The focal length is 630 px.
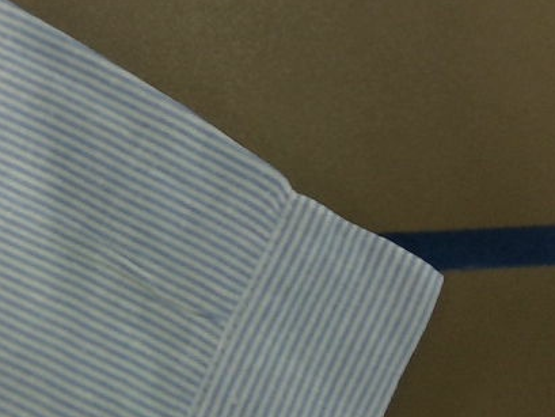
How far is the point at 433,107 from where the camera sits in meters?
0.160

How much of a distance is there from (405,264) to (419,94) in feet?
0.138

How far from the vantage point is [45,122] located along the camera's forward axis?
15.0cm

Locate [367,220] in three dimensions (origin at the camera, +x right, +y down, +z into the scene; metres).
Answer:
(0.022, 0.003, 0.157)

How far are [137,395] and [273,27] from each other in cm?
9.6

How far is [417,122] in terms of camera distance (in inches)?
6.28

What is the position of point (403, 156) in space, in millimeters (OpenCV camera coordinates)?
(31, -13, 159)

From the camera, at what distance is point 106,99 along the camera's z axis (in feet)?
0.500

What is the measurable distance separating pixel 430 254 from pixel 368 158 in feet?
0.092

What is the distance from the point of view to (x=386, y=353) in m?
0.154

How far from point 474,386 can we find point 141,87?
0.360 ft

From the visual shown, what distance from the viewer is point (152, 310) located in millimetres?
149

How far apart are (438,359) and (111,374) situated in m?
0.079

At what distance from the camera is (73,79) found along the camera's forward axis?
0.152m

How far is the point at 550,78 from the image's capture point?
0.163 meters

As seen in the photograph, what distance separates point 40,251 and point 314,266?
0.219ft

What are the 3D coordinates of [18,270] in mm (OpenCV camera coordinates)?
(-63, 15, 147)

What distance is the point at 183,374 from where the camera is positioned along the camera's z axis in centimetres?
14.8
